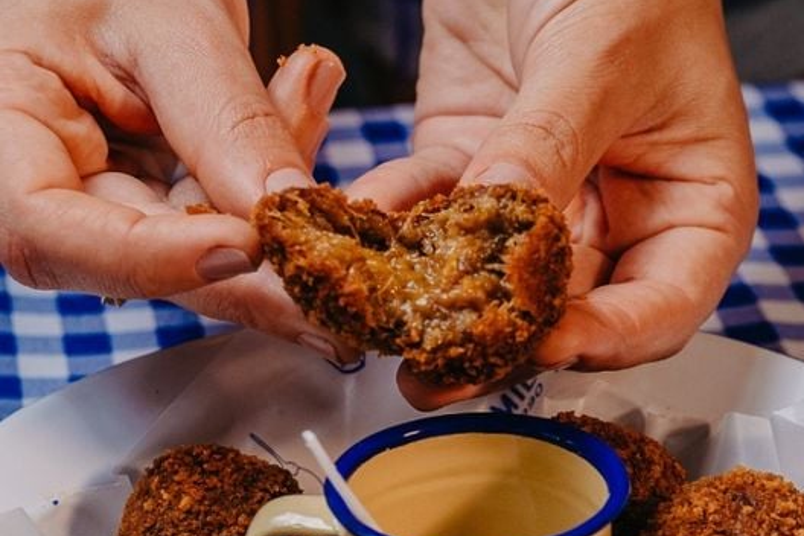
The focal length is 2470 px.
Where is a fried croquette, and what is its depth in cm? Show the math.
Pixel: (427, 273)
Edge pixels: (265, 248), (564, 297)
Apparent size = sqrt((564 - 265)**2 + (297 - 248)**2) = 303 px
Real size ~ 6.3 cm
Distance = focal length * real size / apparent size = 2470 * 6.3 / 303 = 51.4 cm
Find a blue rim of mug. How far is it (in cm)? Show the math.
Pixel: (483, 427)
Edge pixels: (325, 488), (626, 475)
Apparent size = sqrt((626 - 325)**2 + (488 - 475)**2) = 301 px
Real size ~ 6.4 cm
Distance = focal length * real size / apparent size = 2470 * 6.4 / 301 = 52.5 cm
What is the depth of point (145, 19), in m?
0.591
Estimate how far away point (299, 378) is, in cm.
61.0
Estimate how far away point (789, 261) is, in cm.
73.5
